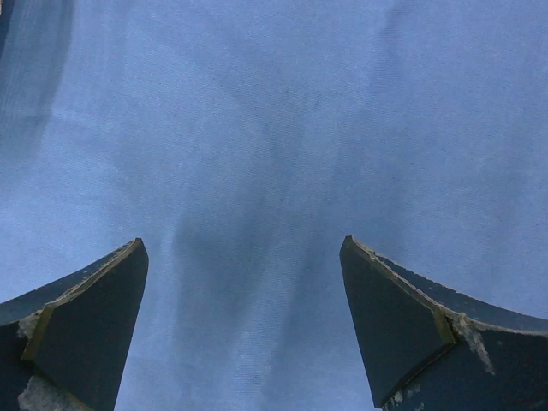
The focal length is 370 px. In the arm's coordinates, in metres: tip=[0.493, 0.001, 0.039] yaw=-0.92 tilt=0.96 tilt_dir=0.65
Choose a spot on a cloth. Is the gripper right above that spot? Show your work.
Cloth: pixel (236, 130)
Spot straight below the gripper: (242, 246)
Offset right in the picture ~ -0.003 m
Offset up in the picture ~ 0.057 m
Picture right, in the arm's axes = (cos(yaw), sin(yaw)) = (cos(-0.92), sin(-0.92)) = (0.606, -0.796)
Picture up, in the arm's axes = (-sin(yaw), cos(yaw)) = (0.796, 0.606)
Move = offset right * picture right + offset up * picture up = -0.003 * (0.606, -0.796) + 0.057 * (0.796, 0.606) = (0.044, 0.037) m
Target = tip + move = (0.493, 0.001) + (0.044, 0.037) = (0.537, 0.038) m
Length of the move = sqrt(0.044**2 + 0.037**2) = 0.057 m
Lined up (within 0.02 m)? 0.057 >= 0.02, so no
